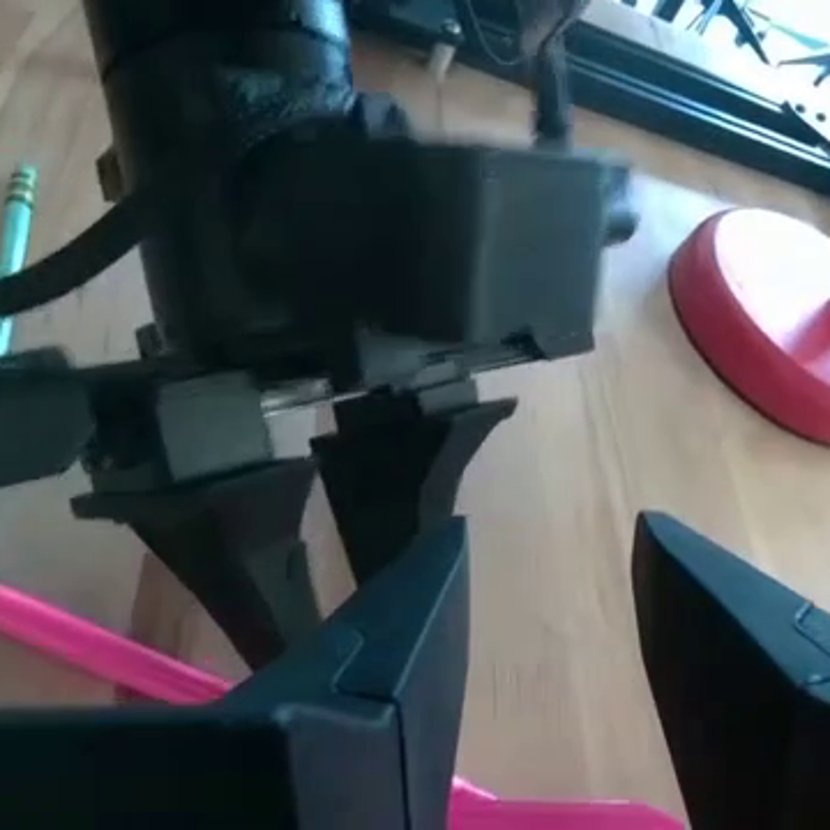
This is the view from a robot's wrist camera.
Compared with the fingertips, the pink marker at (35, 623) sits off to the side by 12 centimeters to the left.
In this image, the depth of the pink marker at (35, 623) is roughly 18 centimeters.
In the eye-in-hand camera, the up/down gap between the gripper's aim and the pink marker at (35, 623) is 5 centimeters down.
